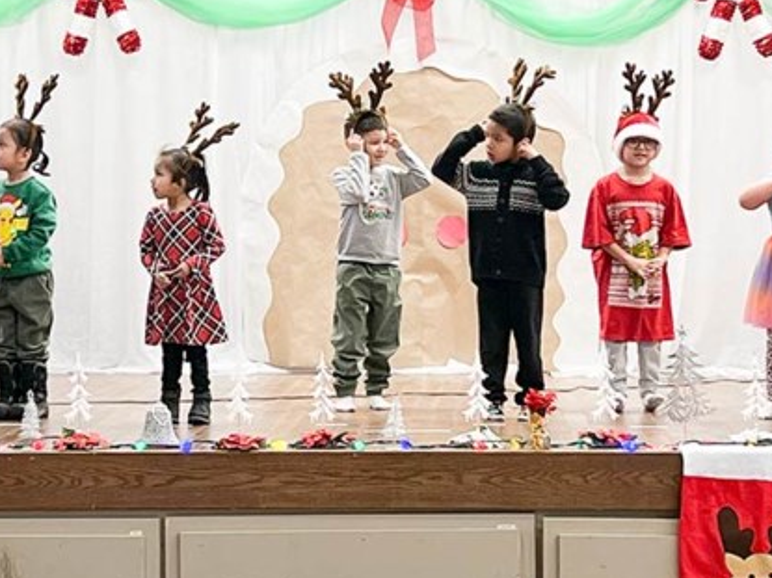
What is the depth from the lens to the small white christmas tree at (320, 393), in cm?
502.3
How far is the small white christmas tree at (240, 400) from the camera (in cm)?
500.0
